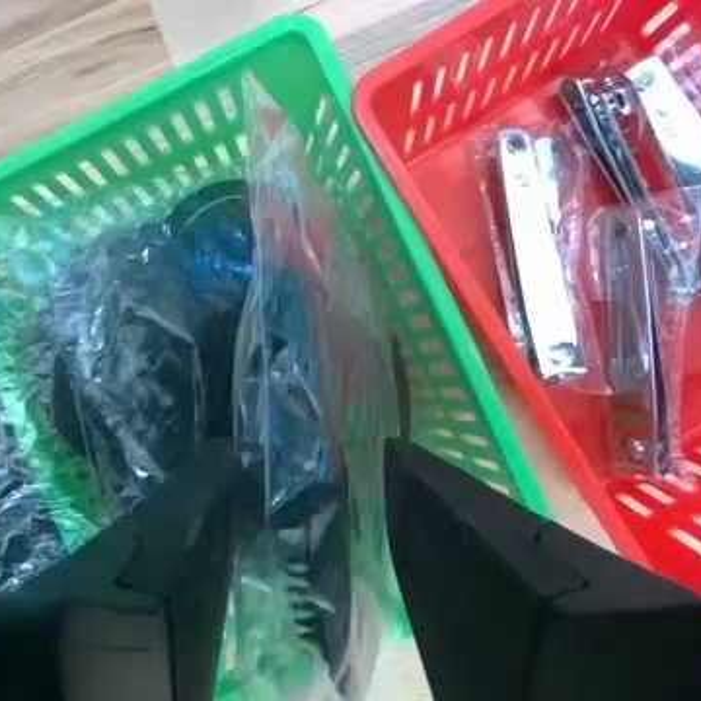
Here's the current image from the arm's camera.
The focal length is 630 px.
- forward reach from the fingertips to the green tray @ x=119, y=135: 7.4 centimeters
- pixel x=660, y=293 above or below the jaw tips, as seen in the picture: above
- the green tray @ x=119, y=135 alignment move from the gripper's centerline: left: 4.6 centimeters, up: 5.4 centimeters
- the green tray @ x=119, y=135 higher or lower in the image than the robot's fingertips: higher
